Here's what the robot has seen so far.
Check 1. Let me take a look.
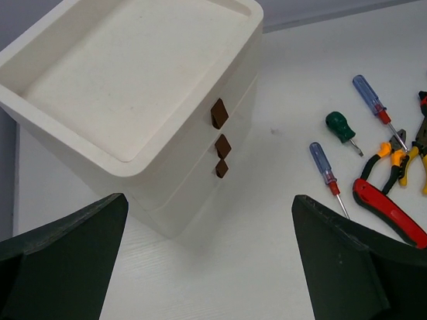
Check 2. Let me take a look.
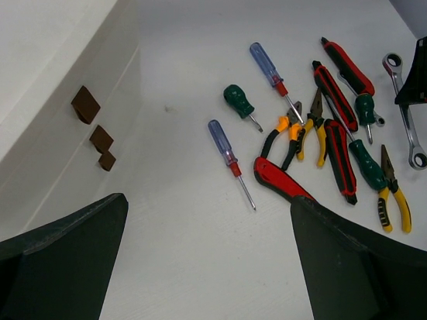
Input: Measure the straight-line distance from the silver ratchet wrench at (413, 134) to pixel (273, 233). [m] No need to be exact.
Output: Roughly 0.34 meters.
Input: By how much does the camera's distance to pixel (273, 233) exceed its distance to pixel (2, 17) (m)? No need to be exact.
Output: The gap is 0.23 meters.
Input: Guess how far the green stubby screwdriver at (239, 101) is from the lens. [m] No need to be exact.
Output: I'd estimate 0.51 meters.
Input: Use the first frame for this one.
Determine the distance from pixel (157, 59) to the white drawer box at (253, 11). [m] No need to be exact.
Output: Around 0.13 meters, point to point.
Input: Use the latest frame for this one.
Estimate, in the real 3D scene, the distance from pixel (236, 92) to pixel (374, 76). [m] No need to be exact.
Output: 0.32 meters
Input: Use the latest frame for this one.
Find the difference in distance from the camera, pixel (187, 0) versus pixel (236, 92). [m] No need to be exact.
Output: Around 0.09 meters deeper.
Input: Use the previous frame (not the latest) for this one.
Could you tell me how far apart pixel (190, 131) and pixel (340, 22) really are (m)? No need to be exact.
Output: roughly 0.56 meters
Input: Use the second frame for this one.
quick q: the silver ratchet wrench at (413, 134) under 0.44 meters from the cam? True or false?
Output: false
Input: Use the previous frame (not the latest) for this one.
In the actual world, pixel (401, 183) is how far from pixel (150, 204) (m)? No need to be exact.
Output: Best guess: 0.43 meters.
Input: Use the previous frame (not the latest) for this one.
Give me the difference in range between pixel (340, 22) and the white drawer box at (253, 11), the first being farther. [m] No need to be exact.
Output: Estimated 0.33 meters.
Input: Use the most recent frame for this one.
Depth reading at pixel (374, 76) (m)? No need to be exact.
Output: Pixel (374, 76) sits about 0.63 meters away.
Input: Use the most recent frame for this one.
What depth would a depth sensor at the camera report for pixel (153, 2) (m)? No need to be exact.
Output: Close to 0.58 meters.
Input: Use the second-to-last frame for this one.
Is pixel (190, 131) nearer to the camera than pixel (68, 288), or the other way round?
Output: Pixel (68, 288) is nearer the lens.
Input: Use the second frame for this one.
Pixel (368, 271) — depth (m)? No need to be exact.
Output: Approximately 0.07 meters.
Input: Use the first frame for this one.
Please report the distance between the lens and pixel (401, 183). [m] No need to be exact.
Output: Looks like 0.50 meters.
